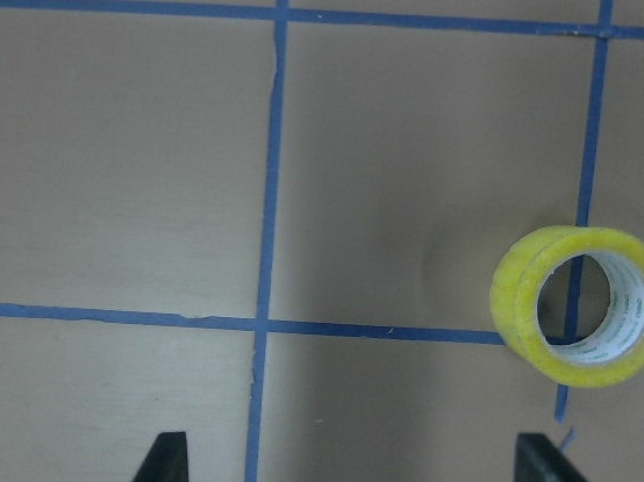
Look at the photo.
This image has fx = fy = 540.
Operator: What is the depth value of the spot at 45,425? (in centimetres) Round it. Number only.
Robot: 40
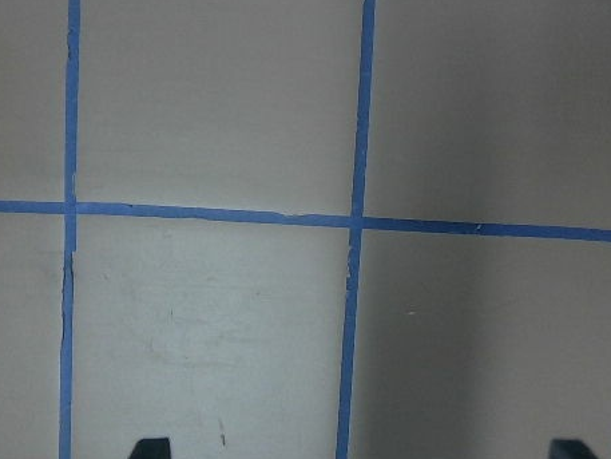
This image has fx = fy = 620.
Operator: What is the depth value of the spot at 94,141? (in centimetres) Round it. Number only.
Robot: 51
